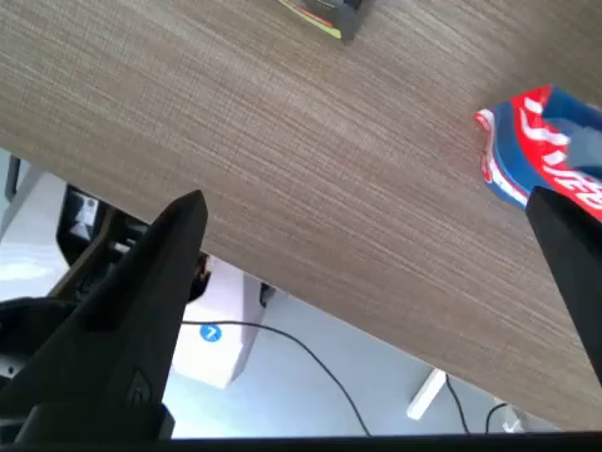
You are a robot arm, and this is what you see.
Prompt: What's the depth of point x=417, y=289 in this frame (millimetres)?
Response: ~292 mm

Prompt: what is distance of point x=329, y=298 to the camera
I need it in millimetres.
Response: ~300 mm

Prompt: I wonder if point x=159, y=362 is further away from the camera than point x=138, y=173. (yes/no)
Response: no

Prompt: Range to point x=376, y=122 (millimetres)?
Response: ~261 mm

Prompt: Depth of point x=482, y=226 from the viewer (millimetres)?
Response: ~275 mm

Prompt: Report the depth value at point x=523, y=387. I need it in millimetres.
Response: ~307 mm

